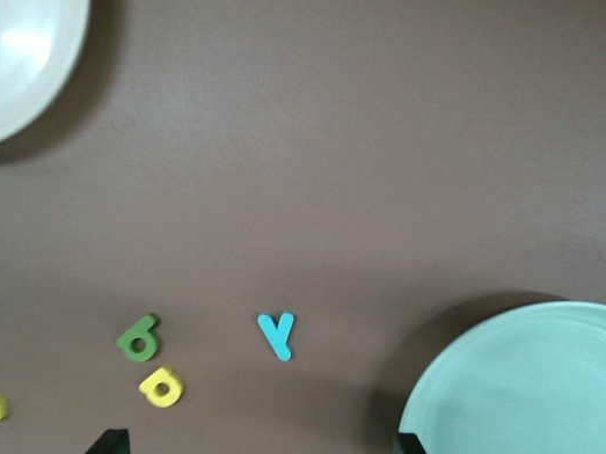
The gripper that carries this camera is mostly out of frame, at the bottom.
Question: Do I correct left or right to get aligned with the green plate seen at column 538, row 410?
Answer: right

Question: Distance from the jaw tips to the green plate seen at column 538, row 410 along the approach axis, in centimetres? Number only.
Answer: 13.0

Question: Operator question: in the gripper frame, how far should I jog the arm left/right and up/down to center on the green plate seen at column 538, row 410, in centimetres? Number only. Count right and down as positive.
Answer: (17.6, 4.4)

